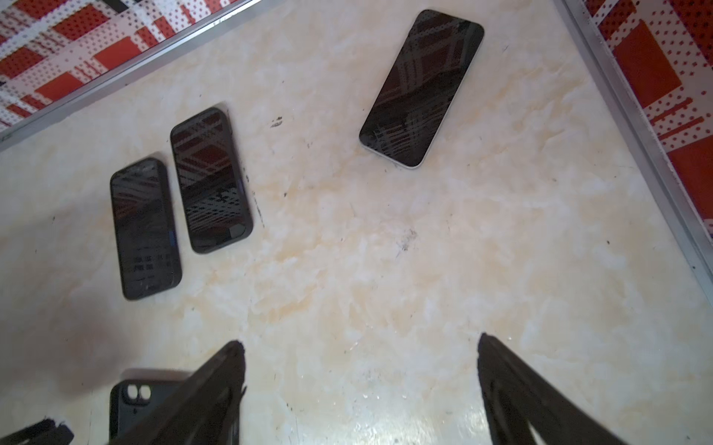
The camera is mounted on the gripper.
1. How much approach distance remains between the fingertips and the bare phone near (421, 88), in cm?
21.4 cm.
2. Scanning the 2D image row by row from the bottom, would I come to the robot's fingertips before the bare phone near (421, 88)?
Yes.
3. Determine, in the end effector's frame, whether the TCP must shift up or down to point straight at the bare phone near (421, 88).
Up.
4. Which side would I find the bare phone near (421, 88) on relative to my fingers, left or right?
Right.
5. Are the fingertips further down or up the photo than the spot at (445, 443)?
Up.
